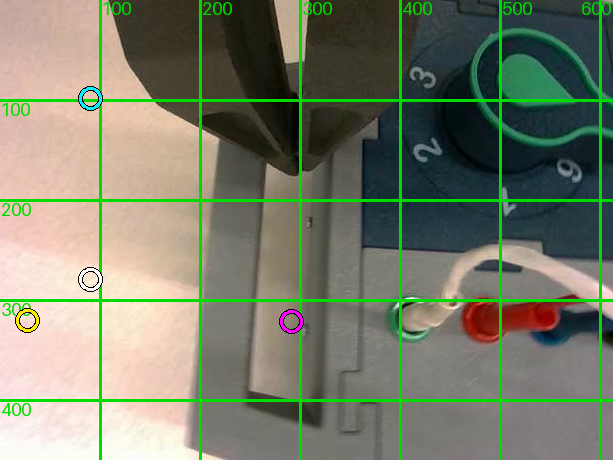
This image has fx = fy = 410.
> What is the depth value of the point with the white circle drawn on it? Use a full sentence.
From the viewpoint of this photo, the point with the white circle drawn on it is 20 centimeters away.
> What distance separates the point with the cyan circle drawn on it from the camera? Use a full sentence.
The point with the cyan circle drawn on it is at a depth of 22 centimeters.
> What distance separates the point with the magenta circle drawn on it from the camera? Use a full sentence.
The camera is separated from the point with the magenta circle drawn on it by 19 centimeters.
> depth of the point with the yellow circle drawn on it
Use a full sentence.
The distance from the camera to the point with the yellow circle drawn on it is 19 centimeters.
